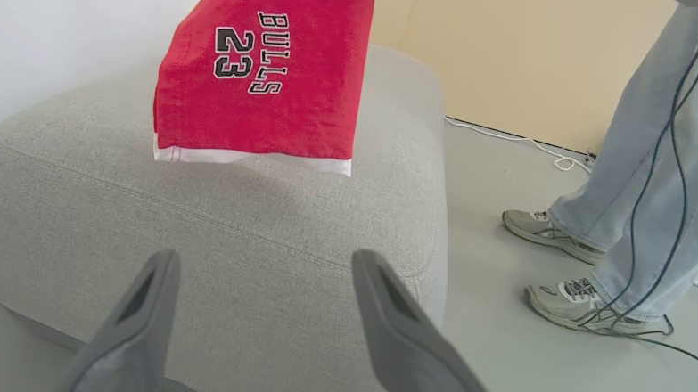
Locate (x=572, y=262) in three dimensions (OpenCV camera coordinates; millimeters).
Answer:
(572, 173, 1224)

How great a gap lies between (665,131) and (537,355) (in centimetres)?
48.9

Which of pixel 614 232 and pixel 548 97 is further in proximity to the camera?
pixel 548 97

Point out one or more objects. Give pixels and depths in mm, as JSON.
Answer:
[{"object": "grey seat", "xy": [204, 187], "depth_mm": 417}]

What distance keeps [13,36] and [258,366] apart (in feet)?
2.12

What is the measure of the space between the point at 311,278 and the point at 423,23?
1.67 m

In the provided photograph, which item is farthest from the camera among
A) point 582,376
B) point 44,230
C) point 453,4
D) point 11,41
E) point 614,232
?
point 453,4

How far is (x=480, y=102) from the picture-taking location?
1.97 m

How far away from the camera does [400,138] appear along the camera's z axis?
0.64 m

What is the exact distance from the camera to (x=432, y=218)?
0.51m

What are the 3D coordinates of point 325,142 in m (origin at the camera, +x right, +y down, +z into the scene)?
(-0.019, -0.044, 0.359)

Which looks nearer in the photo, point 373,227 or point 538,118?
point 373,227

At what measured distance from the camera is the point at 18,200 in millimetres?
414

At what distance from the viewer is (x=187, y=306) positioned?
41.6cm

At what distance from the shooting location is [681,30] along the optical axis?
89.9 cm

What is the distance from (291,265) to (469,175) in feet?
4.14

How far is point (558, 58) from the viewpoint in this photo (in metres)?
1.85

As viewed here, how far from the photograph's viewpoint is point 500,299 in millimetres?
1001
